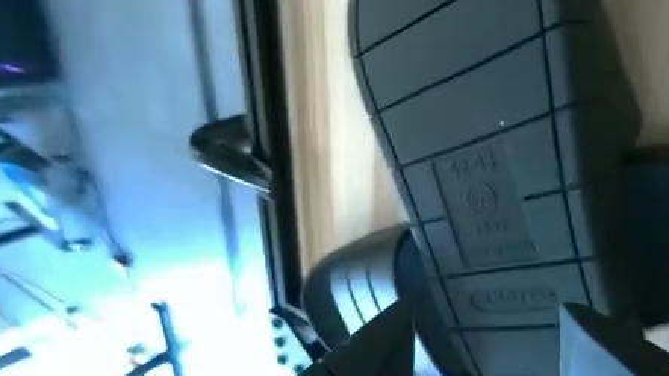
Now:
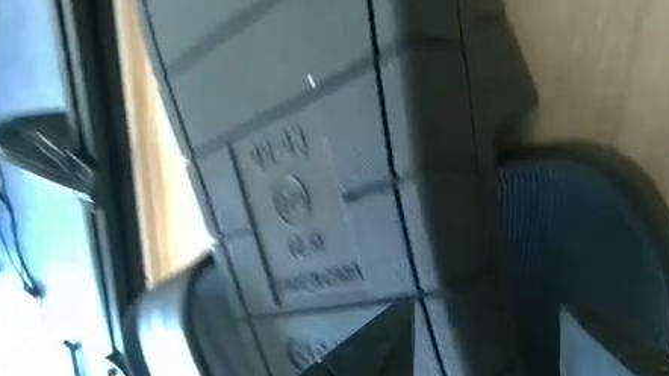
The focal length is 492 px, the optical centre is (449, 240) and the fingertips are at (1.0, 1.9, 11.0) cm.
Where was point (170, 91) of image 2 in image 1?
[381, 123]
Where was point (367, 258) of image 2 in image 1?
[539, 237]
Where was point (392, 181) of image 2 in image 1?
[562, 189]
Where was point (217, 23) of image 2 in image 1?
[428, 81]
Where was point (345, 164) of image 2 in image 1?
[526, 177]
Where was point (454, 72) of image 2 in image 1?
[605, 116]
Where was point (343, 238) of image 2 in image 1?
[522, 224]
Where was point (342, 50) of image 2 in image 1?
[526, 107]
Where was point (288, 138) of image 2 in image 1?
[480, 159]
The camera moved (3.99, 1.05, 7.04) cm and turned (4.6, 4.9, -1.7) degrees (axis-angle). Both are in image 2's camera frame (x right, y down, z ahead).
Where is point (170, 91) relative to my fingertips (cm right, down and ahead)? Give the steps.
Same point in image 1: (381, 123)
Lens distortion: small
Corrected for the turn = (381, 123) rotated by (-4.6, -4.9, 1.7) degrees = (342, 160)
Disparity in x = 342 - 170 = 172 px
Pixels from centre = 342 - 449 = -107 px
Depth = (focal length * move right - pixels from centre * move ahead) / disparity = (492 * 3.99 - (-107) * 7.04) / 172 = (1963.08 - (-753.28)) / 172 = 2716.36 / 172 = 15.8 cm
Right of the camera = (x - centre x) * depth / focal length = (170 - 449) * 15.8 / 492 = -9.0 cm
Down from the camera = (y - centre y) * depth / focal length = (91 - 240) * 15.8 / 492 = -4.8 cm
Offset = (right, down, depth) - fingertips = (-9.0, -4.8, 15.8) - (1.0, 1.9, 11.0) = (-10.0, -6.7, 4.8) cm
Is that point where the fingertips would close? no
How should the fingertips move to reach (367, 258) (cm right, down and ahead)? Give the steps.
Same point in image 1: (539, 237)
Lens distortion: small
Corrected for the turn = (539, 237) rotated by (-4.6, -4.9, 1.7) degrees = (496, 278)
Disparity in x = 496 - 367 = 129 px
Pixels from centre = 496 - 449 = 47 px
Depth = (focal length * move right - pixels from centre * move ahead) / disparity = (492 * 3.99 - 47 * 7.04) / 129 = (1963.08 - 330.88) / 129 = 1632.2 / 129 = 12.7 cm
Right of the camera = (x - centre x) * depth / focal length = (367 - 449) * 12.7 / 492 = -2.1 cm
Down from the camera = (y - centre y) * depth / focal length = (258 - 240) * 12.7 / 492 = 0.5 cm
Offset = (right, down, depth) - fingertips = (-2.1, 0.5, 12.7) - (1.0, 1.9, 11.0) = (-3.1, -1.4, 1.7) cm
Is that point where the fingertips would close? no
